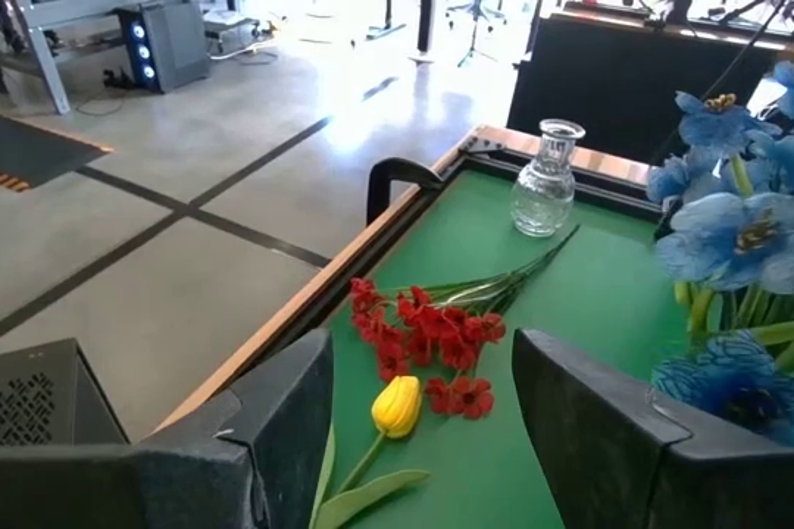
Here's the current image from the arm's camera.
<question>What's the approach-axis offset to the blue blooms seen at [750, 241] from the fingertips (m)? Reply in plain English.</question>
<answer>The forward offset of the blue blooms seen at [750, 241] from the gripper's fingertips along the approach axis is 0.015m.</answer>
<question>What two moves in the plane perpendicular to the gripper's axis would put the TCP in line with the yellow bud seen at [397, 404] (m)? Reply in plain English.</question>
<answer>Aligning the claw with the yellow bud seen at [397, 404] in the gripper frame takes 0.003m right and 0.171m down.</answer>
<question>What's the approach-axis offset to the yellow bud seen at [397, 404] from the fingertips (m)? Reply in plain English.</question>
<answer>The forward offset of the yellow bud seen at [397, 404] from the gripper's fingertips along the approach axis is 0.217m.</answer>
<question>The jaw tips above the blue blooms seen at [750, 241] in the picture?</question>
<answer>No.</answer>
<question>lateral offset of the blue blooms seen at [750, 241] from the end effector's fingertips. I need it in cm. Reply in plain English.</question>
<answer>The TCP must translate sideways to align with the blue blooms seen at [750, 241], by 8.1cm right.</answer>
